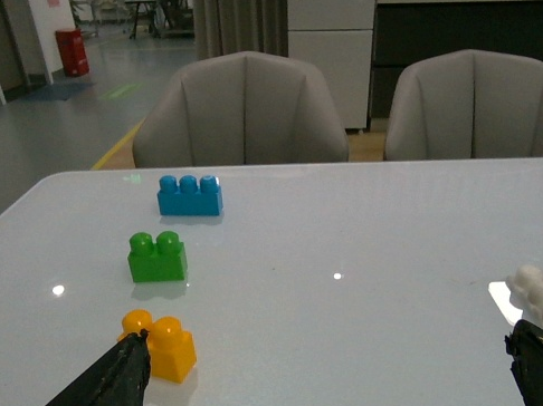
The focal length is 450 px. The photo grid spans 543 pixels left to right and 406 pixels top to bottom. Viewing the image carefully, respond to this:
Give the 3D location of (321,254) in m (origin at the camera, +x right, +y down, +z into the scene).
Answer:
(0.067, 0.070, 0.597)

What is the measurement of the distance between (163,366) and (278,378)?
0.11m

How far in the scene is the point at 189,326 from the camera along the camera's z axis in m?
0.47

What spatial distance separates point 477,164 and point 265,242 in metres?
0.51

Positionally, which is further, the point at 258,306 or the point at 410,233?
the point at 410,233

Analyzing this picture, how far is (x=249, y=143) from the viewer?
1020mm

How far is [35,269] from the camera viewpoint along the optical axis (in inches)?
23.11

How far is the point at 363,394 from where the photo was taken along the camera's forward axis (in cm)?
38.7

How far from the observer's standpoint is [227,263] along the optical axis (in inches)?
22.95

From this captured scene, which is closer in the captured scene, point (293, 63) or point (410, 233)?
point (410, 233)

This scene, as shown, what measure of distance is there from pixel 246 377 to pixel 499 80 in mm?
896

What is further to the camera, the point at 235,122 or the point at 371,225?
the point at 235,122

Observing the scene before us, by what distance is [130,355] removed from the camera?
89mm

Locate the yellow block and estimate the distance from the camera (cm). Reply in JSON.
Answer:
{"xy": [160, 342], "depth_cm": 39.3}

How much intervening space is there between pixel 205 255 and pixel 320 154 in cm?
44.0

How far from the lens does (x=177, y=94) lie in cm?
101.2

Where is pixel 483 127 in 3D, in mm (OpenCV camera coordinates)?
(473, -168, 1000)

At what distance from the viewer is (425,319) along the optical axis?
0.47 meters
